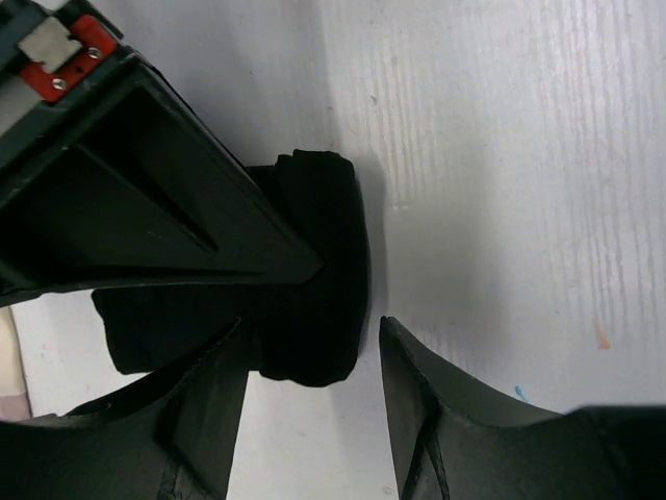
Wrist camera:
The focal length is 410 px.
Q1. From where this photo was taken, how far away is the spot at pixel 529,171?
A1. Depth: 139 mm.

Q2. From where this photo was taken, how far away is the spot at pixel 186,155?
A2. Depth: 113 mm.

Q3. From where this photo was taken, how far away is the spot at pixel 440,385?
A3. Depth: 83 mm.

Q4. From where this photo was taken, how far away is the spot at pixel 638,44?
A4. Depth: 121 mm.

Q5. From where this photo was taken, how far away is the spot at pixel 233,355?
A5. Depth: 116 mm.

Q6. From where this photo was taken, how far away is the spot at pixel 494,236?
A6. Depth: 148 mm.

